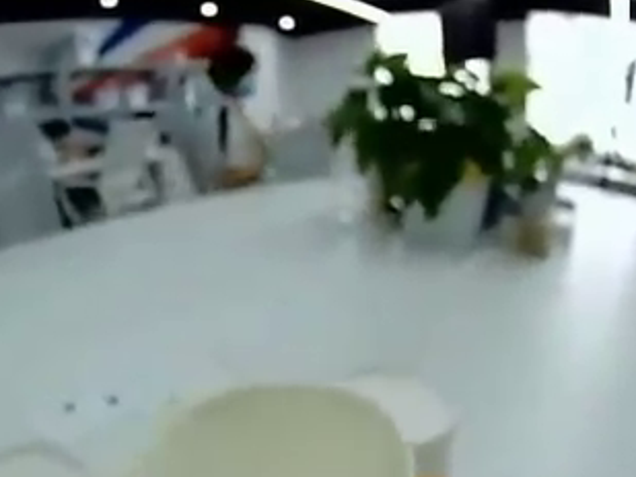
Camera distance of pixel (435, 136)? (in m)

0.58

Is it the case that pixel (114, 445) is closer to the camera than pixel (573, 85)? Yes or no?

yes

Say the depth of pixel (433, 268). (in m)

0.57

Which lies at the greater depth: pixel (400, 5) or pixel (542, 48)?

pixel (400, 5)

